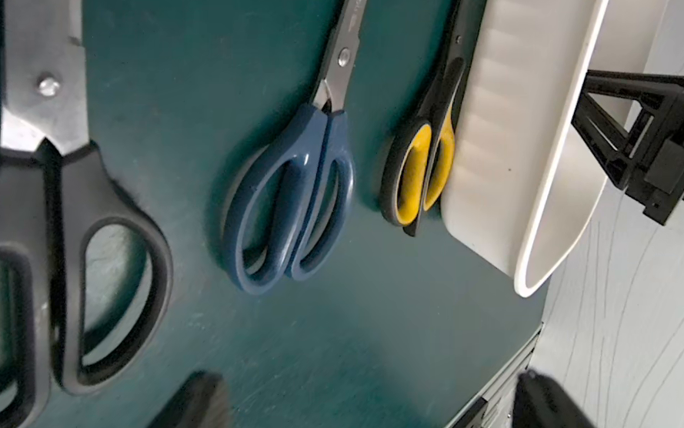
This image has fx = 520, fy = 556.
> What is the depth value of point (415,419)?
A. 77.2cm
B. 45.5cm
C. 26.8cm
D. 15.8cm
B
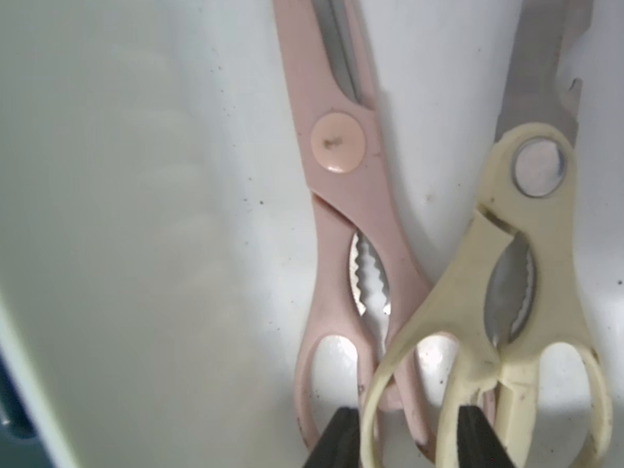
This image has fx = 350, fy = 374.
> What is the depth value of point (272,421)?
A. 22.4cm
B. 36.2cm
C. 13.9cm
C
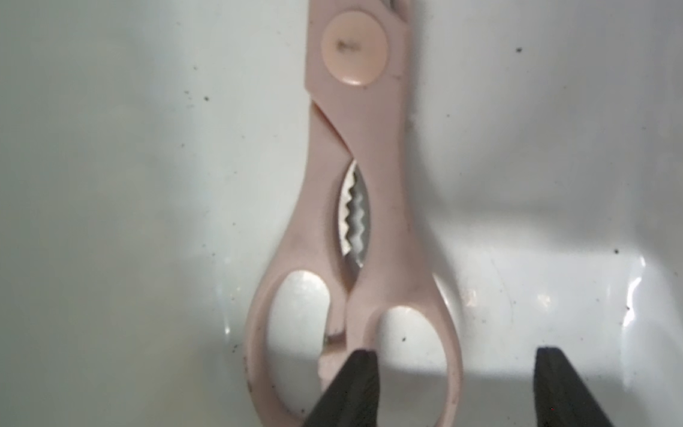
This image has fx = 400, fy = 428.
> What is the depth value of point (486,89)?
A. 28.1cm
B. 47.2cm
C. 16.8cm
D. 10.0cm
D
